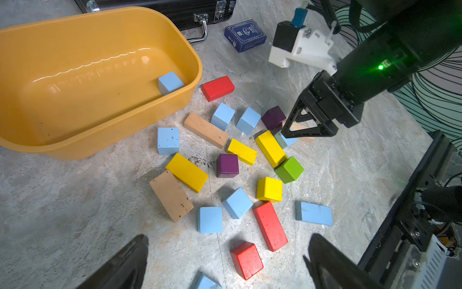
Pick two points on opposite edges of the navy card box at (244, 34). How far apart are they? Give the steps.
Actual span ≈ 6.5 cm
Edge pixels: (240, 22), (250, 48)
Span in the image = √((250 - 240)² + (48 - 22)²) = 28 px
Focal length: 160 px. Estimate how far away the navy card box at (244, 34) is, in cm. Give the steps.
Distance from the camera = focal length · actual span / span in the image = 160 · 6.5 / 28 = 37.1 cm
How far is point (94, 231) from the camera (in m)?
0.199
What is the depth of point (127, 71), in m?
0.282
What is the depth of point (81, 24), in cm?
22.7
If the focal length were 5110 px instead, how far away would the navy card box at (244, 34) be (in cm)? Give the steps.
Distance from the camera = focal length · actual span / span in the image = 5110 · 6.5 / 28 = 1186.2 cm
